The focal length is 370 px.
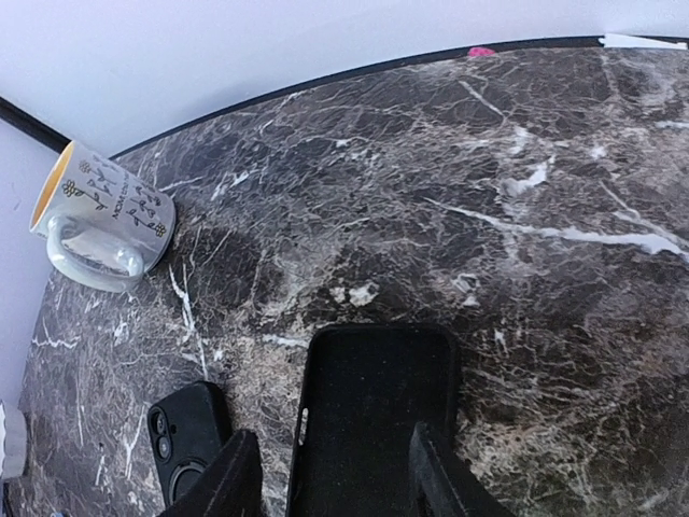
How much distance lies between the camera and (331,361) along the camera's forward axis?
178mm

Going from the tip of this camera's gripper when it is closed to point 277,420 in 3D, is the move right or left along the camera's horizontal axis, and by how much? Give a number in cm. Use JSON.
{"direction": "left", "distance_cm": 3.2}

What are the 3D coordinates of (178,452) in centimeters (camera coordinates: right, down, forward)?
(-10.1, 12.5, 20.2)

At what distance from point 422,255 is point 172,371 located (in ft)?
0.65

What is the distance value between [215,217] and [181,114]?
0.769 ft

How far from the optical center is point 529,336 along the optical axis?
139 millimetres

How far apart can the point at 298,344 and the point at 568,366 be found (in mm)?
138

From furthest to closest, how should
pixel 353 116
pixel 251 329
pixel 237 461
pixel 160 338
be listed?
pixel 160 338 → pixel 353 116 → pixel 251 329 → pixel 237 461

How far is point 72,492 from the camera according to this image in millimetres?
282

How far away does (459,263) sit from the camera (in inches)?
6.65

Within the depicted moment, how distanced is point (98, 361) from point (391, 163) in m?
0.35

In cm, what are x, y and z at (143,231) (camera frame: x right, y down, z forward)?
(-16.3, -2.4, 28.6)

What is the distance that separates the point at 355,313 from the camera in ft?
0.62

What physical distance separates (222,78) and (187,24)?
7.8 cm

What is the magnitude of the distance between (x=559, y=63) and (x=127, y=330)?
1.326ft

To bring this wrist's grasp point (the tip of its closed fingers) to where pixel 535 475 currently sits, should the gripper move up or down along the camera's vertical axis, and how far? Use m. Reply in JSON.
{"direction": "down", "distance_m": 0.035}

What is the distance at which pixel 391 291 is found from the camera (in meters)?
0.18

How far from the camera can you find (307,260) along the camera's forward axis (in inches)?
8.64

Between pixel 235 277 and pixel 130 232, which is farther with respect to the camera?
pixel 130 232

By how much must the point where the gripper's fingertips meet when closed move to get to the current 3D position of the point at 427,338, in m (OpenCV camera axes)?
(0.041, -0.017, 0.062)

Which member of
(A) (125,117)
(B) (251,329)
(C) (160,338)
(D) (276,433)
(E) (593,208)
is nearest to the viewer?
(E) (593,208)

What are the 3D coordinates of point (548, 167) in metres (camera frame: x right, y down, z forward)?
(0.107, -0.046, 0.159)

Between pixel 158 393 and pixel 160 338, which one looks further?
pixel 160 338

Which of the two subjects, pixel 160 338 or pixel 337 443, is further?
pixel 160 338

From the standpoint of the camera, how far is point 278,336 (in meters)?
0.21

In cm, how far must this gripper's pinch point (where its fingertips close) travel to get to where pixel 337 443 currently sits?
7.4

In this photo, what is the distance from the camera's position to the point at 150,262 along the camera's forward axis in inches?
11.74
